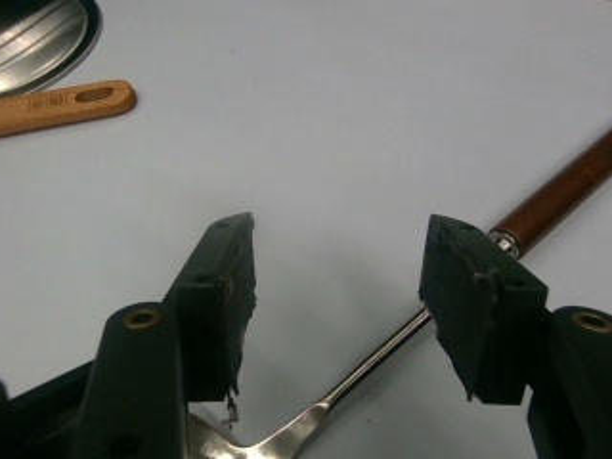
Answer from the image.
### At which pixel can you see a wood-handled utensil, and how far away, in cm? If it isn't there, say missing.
(578, 188), 19 centimeters

